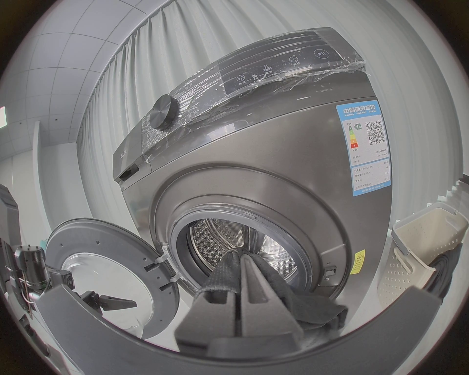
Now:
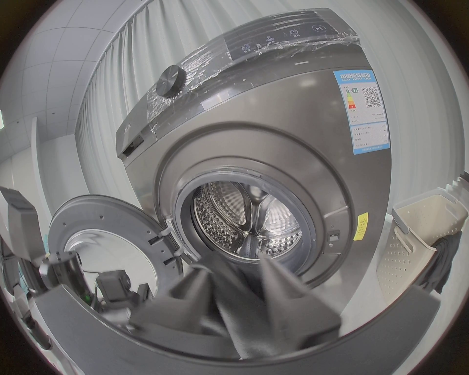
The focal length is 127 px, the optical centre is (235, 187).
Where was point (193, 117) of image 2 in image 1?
[187, 154]
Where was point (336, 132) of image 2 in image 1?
[335, 174]
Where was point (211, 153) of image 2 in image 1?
[206, 190]
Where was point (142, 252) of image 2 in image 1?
[138, 277]
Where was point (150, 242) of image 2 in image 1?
[146, 269]
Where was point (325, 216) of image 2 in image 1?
[321, 253]
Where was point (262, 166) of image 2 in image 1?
[258, 206]
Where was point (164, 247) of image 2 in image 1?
[160, 274]
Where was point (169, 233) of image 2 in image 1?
[165, 259]
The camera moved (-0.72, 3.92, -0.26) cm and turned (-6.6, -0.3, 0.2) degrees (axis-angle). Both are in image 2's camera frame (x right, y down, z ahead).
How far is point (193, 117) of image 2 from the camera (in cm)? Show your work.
Same point in image 1: (187, 154)
Lens distortion: too large to triangulate
Depth ≈ 18.4 cm
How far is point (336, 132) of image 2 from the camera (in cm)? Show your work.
Same point in image 1: (335, 174)
Lens distortion: too large to triangulate
Depth ≈ 12.8 cm
